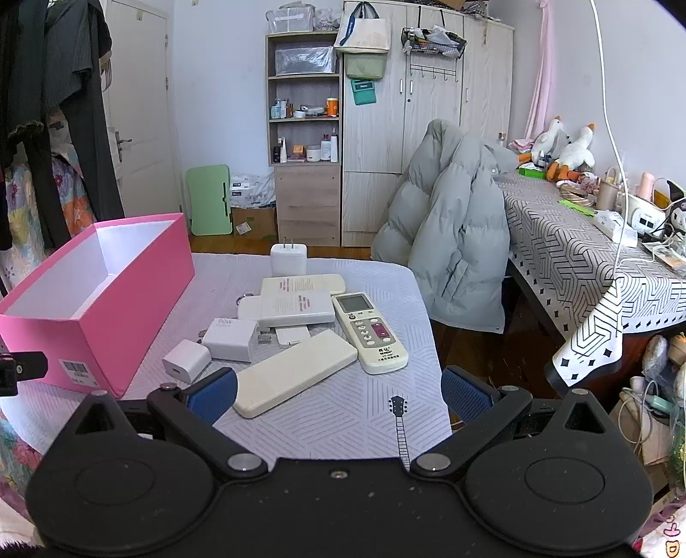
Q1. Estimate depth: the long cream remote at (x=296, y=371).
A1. The long cream remote at (x=296, y=371) sits about 32.0 cm away.

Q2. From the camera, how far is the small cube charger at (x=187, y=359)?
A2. Approximately 31.7 cm.

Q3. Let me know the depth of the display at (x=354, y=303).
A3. About 42.6 cm from the camera.

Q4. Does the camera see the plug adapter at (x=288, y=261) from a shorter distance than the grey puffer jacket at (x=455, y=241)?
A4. yes

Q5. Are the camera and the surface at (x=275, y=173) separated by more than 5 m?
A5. no

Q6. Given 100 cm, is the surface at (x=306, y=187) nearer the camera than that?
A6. no

